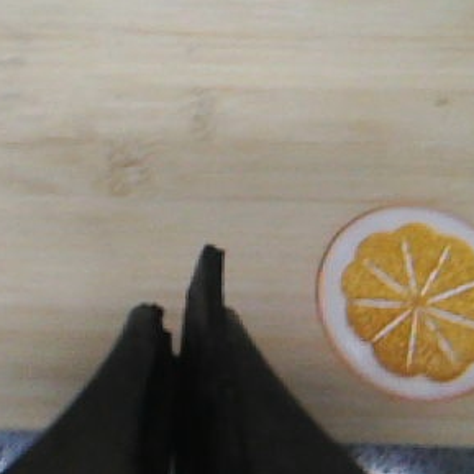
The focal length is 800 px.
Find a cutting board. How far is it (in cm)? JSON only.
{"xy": [109, 51], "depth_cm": 26.5}
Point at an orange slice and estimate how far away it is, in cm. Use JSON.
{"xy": [417, 302], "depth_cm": 24.0}
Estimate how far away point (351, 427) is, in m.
0.24
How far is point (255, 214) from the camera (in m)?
0.25
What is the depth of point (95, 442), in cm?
7.9
